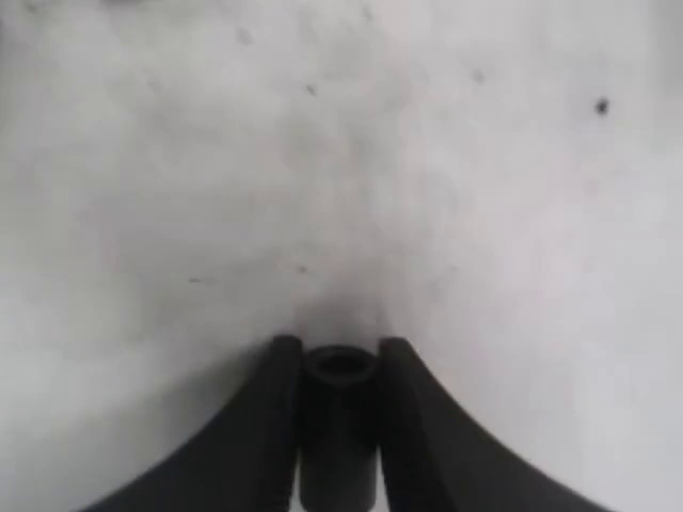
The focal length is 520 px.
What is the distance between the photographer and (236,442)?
0.248ft

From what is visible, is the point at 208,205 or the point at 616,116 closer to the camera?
the point at 208,205

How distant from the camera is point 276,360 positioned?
0.103 m

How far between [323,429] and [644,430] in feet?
0.450

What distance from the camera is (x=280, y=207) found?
10.9 cm

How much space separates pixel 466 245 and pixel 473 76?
40mm

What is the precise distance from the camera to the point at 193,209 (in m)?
0.103

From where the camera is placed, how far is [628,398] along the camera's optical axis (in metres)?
0.172

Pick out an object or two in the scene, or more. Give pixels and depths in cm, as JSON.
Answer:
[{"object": "black sleeve", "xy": [339, 428], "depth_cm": 10.1}]

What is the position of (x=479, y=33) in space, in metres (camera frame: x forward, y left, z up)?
(0.113, -0.030, 0.043)

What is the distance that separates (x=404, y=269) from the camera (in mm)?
125

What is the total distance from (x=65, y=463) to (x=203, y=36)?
91 millimetres

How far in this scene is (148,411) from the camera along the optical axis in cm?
11.3

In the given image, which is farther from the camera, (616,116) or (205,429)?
(616,116)

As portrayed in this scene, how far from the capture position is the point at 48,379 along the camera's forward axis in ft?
0.338

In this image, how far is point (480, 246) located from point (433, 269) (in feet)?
0.045

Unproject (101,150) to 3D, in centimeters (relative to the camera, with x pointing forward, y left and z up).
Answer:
(9.4, 4.3, 1.5)
